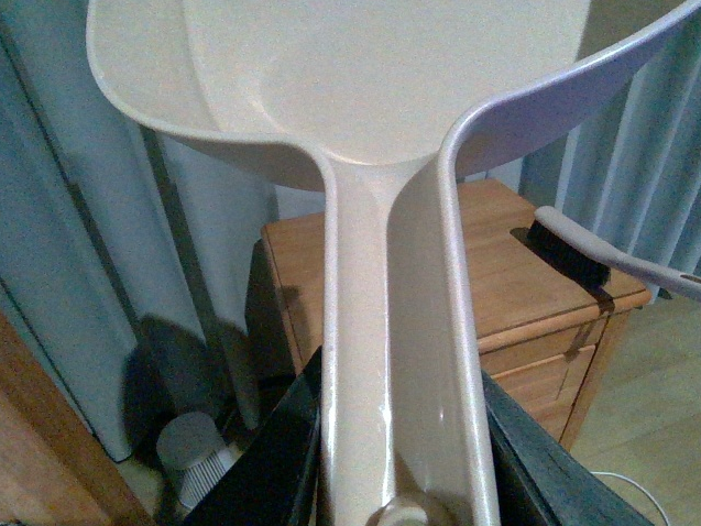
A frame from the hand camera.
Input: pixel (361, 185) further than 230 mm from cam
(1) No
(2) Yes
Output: 1
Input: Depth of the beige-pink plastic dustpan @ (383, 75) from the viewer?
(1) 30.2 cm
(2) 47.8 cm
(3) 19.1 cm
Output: 3
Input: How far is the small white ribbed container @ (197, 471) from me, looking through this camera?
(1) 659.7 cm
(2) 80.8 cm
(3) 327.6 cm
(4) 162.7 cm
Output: 2
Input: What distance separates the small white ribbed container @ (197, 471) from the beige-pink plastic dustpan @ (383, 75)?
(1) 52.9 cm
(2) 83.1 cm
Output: 2
